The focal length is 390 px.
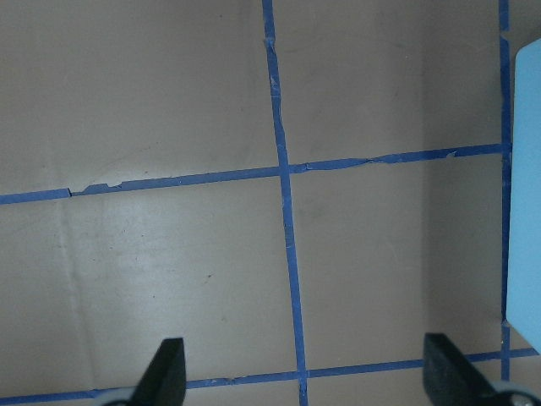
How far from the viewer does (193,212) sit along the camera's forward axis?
42.6 centimetres

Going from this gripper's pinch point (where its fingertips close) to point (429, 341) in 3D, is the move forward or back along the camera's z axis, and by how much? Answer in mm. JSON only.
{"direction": "back", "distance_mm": 20}

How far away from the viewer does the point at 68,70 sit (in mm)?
399

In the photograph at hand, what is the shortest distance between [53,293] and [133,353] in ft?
0.370

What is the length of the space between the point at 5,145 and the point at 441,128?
46.1cm

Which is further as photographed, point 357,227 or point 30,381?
point 30,381

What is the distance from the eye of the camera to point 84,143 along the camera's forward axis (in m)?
0.411

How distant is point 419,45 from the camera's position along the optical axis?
0.398 meters

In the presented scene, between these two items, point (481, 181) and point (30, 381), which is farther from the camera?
point (30, 381)

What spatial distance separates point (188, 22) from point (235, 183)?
170 millimetres

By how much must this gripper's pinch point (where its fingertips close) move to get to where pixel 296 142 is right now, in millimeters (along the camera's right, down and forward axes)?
(11, -121, 254)

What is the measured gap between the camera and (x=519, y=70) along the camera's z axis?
39.6 cm

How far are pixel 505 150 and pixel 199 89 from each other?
0.330 meters

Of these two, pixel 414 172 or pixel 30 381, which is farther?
pixel 30 381

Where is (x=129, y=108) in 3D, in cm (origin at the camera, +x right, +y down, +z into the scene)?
(-15.2, -9.5, 40.6)

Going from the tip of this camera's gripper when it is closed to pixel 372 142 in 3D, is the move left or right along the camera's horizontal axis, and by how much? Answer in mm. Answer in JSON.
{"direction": "right", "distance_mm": 92}

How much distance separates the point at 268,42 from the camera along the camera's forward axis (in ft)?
1.299

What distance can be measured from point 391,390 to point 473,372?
397 mm

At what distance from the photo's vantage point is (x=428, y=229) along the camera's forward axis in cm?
43.0

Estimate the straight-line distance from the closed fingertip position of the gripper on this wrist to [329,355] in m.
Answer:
0.323

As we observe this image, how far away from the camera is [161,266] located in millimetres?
436

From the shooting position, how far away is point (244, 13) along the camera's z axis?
1.283 feet

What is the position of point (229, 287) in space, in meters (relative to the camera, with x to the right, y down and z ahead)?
(-0.052, 0.098, 0.440)

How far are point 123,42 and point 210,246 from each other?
0.752 ft

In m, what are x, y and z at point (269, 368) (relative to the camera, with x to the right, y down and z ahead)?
(-0.008, 0.197, 0.458)
